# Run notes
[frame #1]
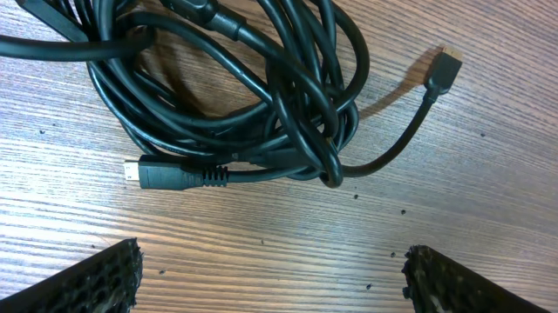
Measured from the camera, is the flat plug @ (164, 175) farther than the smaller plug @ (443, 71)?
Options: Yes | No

No

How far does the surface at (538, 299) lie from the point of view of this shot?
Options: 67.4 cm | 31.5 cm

31.5 cm

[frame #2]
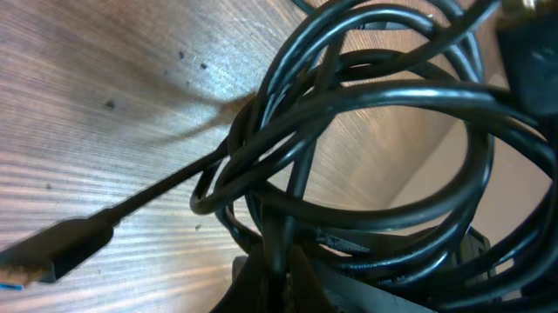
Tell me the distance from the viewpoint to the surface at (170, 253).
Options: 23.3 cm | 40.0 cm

23.3 cm

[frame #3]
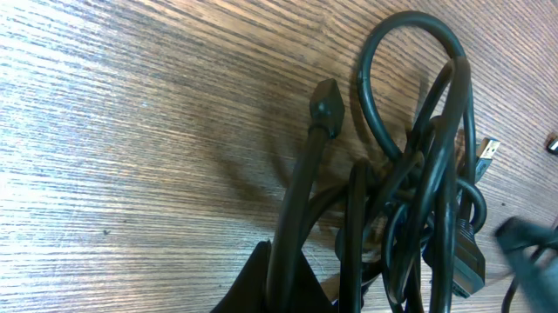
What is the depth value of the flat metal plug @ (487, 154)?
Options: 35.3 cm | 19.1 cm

19.1 cm

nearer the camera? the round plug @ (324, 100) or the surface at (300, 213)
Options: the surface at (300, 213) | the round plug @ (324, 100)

the surface at (300, 213)

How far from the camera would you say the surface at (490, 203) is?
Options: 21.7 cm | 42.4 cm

21.7 cm

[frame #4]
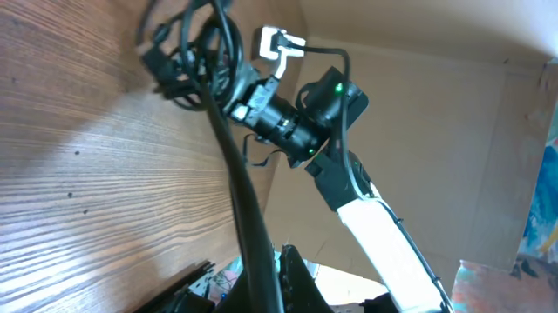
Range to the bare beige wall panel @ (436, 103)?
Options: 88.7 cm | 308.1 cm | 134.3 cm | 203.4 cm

88.7 cm

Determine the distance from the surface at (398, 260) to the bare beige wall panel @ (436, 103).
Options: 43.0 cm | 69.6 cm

69.6 cm

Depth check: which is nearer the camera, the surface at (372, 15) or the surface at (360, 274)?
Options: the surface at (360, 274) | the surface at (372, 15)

the surface at (372, 15)

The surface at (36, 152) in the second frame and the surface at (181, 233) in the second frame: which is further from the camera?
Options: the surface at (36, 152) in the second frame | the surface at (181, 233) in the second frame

the surface at (181, 233) in the second frame

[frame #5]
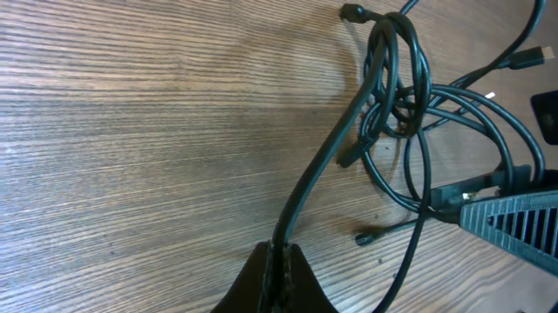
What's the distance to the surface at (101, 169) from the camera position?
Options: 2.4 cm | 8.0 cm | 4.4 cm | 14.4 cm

14.4 cm

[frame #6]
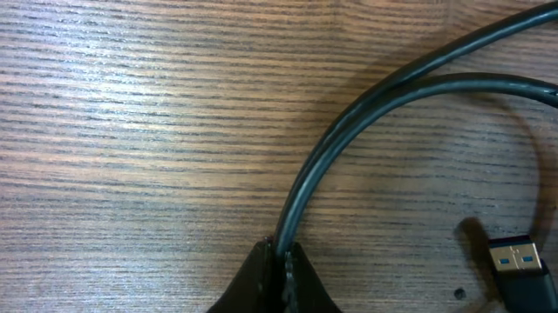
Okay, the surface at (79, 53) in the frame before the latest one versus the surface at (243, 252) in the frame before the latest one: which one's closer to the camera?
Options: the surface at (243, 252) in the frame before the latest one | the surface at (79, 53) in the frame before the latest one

the surface at (79, 53) in the frame before the latest one

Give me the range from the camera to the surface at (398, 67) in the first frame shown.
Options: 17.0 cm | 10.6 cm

17.0 cm

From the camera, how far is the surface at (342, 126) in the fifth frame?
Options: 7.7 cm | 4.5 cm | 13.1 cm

13.1 cm

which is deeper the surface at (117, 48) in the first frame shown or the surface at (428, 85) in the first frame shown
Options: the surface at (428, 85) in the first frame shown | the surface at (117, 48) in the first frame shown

the surface at (428, 85) in the first frame shown

